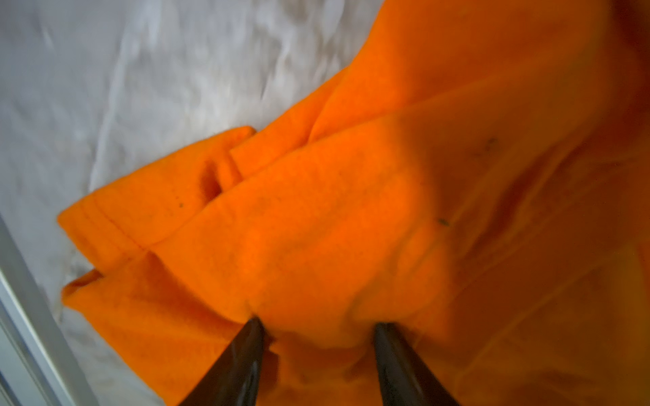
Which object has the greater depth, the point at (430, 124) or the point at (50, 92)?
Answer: the point at (50, 92)
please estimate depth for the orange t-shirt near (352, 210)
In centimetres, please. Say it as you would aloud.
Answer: eight centimetres
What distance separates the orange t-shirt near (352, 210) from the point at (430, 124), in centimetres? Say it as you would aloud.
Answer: three centimetres
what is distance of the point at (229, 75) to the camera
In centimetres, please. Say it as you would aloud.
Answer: eight centimetres
